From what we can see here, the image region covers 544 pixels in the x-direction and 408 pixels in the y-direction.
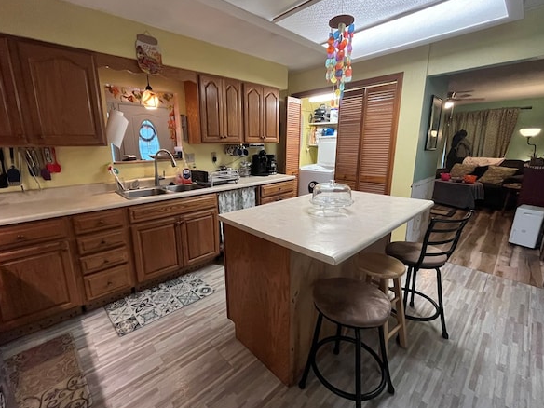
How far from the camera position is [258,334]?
1611 millimetres

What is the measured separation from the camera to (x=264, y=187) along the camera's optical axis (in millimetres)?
3177

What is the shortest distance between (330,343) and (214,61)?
118 inches

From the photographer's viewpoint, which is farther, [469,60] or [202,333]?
[469,60]

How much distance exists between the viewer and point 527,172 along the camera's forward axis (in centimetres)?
376

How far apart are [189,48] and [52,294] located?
258 centimetres

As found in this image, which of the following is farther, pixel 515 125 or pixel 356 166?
pixel 515 125

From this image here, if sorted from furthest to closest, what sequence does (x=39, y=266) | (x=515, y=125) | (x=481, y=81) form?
1. (x=515, y=125)
2. (x=481, y=81)
3. (x=39, y=266)

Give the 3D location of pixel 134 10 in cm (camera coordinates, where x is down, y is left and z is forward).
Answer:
(-164, 116, 197)

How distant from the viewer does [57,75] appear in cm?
183

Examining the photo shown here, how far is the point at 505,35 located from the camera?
2.24 m

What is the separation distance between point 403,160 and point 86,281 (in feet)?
11.4

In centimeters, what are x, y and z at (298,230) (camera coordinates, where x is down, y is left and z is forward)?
(14, -14, 131)

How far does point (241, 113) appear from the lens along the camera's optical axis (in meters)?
3.09

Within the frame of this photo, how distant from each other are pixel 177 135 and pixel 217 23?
1.27 metres

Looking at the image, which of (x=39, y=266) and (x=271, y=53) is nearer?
(x=39, y=266)

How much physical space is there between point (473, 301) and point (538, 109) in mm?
6496

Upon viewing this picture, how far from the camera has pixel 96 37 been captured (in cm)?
197

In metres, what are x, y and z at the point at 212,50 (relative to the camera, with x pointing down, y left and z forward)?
(-1.75, 0.68, 2.70)

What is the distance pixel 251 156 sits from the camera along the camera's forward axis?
369 centimetres

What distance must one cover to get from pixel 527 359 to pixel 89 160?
148 inches

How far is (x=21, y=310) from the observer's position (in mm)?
1709

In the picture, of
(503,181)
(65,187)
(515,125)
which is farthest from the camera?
(515,125)
